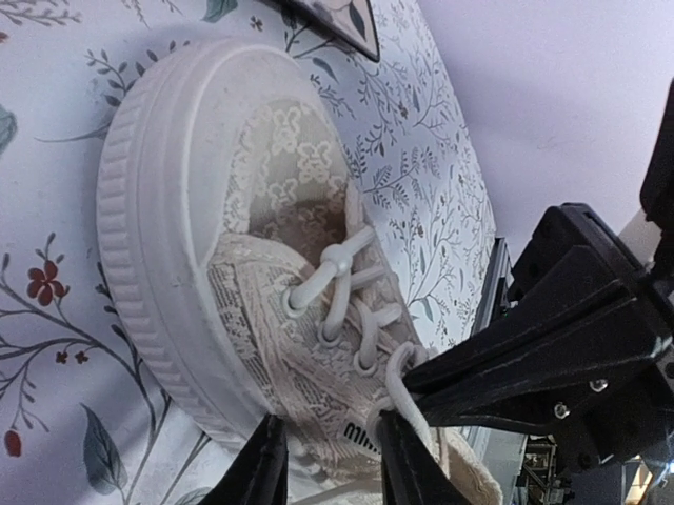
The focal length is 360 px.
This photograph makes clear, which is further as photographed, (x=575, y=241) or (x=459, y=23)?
(x=459, y=23)

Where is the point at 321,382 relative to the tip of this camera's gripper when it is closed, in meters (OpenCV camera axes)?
(-0.004, -0.014, 0.003)

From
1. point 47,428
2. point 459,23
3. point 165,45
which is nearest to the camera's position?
point 47,428

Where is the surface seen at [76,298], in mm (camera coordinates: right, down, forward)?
(-79, 16, 91)

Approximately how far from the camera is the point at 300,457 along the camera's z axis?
98 millimetres

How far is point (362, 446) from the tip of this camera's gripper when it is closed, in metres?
0.013

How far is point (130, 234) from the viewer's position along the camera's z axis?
0.086 m

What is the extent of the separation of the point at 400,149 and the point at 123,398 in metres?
0.271

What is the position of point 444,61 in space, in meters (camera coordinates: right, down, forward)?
(0.183, -0.307, 0.519)

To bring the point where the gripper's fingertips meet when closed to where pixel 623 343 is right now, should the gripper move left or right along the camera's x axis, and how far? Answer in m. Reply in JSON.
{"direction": "right", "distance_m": 0.085}

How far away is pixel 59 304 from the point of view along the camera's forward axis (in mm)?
86

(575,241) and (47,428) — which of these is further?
(575,241)

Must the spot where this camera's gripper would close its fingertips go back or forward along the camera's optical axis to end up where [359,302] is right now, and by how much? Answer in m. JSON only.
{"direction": "forward", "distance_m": 0.023}

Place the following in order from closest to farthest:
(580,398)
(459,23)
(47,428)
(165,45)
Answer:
(47,428) → (580,398) → (165,45) → (459,23)

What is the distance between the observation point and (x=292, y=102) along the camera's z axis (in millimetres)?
109

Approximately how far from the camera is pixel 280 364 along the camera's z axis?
0.300 ft

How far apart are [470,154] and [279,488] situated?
52.4cm

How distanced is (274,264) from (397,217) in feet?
0.623

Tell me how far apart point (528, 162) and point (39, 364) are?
0.661m

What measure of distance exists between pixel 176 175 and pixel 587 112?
2.038 feet

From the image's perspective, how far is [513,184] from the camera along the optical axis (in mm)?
584

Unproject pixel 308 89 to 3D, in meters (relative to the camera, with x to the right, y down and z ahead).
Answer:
(-0.009, -0.054, 0.115)

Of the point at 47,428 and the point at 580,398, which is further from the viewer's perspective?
the point at 580,398

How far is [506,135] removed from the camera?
0.544 m

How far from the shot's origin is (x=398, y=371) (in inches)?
3.76

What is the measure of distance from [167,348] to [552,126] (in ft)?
2.041

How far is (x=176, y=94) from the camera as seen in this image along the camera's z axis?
8.5 centimetres
